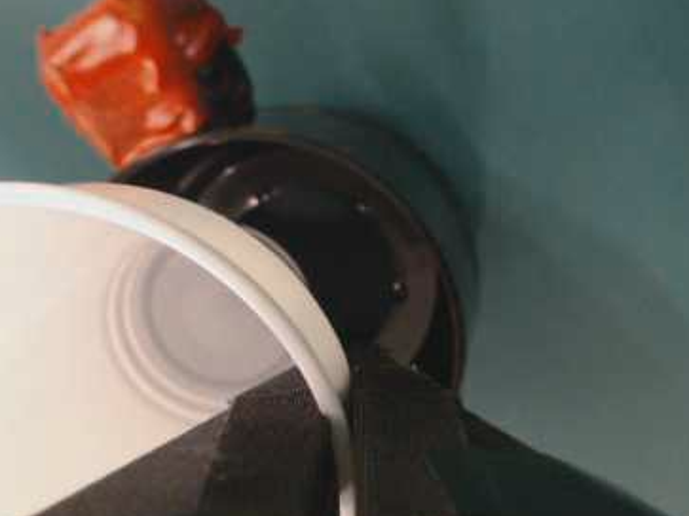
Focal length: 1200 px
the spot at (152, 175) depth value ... 19.8cm
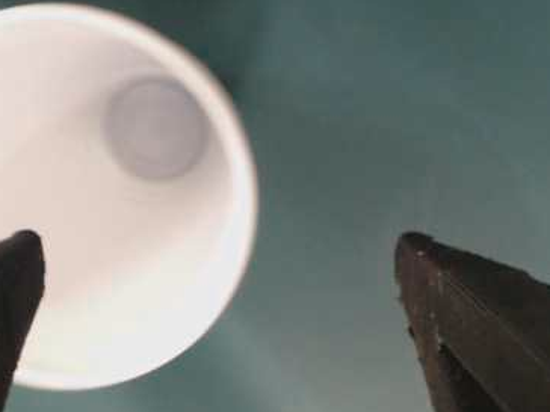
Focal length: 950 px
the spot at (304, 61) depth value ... 24.4cm
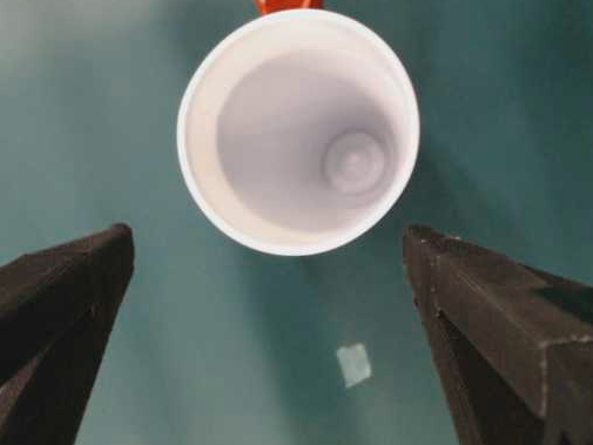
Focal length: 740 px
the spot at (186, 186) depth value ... 32.6cm
